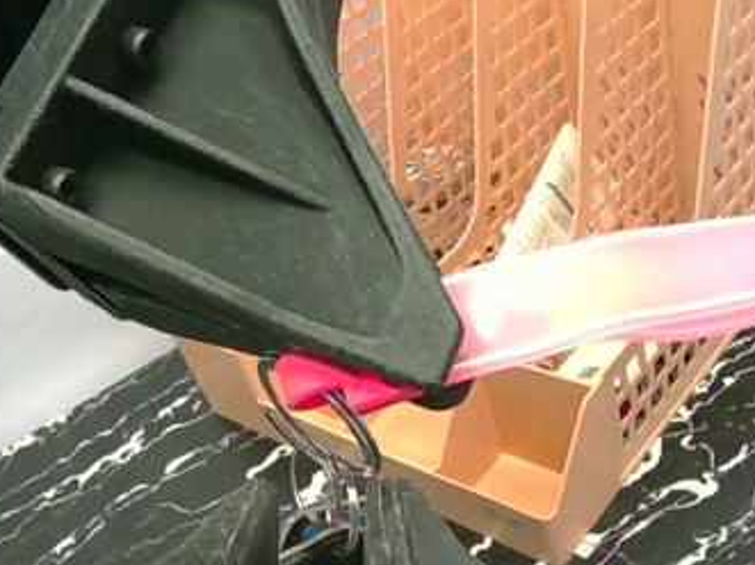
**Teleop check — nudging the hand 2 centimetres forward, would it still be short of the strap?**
Yes.

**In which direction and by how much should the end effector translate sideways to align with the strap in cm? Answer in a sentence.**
I'd say 6.8 centimetres right.

